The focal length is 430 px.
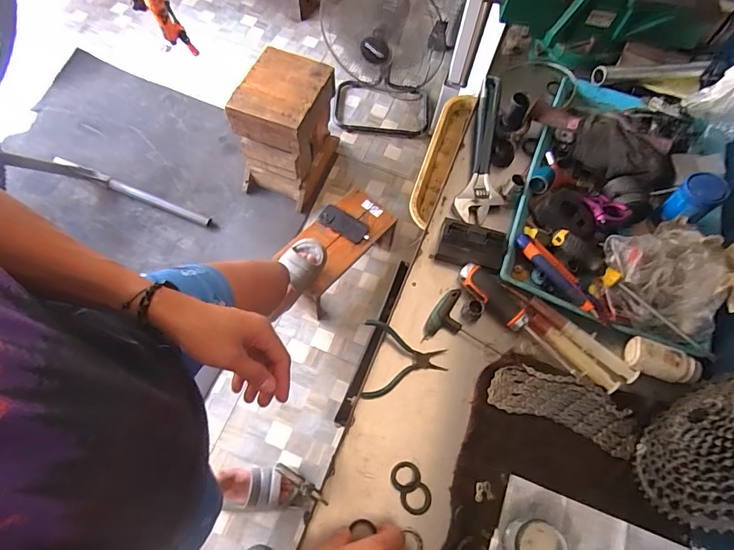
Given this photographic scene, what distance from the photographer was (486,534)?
0.491m

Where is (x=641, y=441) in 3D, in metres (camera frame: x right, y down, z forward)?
(0.346, 0.210, 0.535)

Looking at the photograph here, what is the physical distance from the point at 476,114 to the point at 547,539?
646mm

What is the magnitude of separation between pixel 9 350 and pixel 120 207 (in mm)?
1550

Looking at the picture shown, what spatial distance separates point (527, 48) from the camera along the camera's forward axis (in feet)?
2.778

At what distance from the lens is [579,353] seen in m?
0.581

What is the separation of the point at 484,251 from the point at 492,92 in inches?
12.40

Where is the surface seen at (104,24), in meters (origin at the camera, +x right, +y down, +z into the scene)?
(-1.248, -1.190, 2.022)

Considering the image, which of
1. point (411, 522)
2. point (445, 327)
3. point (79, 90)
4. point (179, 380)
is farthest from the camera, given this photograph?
point (79, 90)

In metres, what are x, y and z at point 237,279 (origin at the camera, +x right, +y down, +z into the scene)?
(-0.257, 0.009, 0.843)

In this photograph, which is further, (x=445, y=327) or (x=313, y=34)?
(x=313, y=34)

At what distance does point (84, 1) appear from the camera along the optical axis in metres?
2.076

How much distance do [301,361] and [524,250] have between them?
1.025 m

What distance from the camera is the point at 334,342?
150.9 centimetres

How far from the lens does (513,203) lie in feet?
2.248

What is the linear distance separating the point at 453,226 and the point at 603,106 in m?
0.427

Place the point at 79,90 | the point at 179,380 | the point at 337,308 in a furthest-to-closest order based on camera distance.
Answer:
the point at 79,90, the point at 337,308, the point at 179,380

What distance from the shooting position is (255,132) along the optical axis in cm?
143.6

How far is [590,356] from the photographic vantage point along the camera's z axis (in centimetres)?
57.9

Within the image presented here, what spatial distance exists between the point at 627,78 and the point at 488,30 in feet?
0.905

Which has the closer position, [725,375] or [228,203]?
[725,375]

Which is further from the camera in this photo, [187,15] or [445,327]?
[187,15]

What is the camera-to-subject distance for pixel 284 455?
4.339 feet
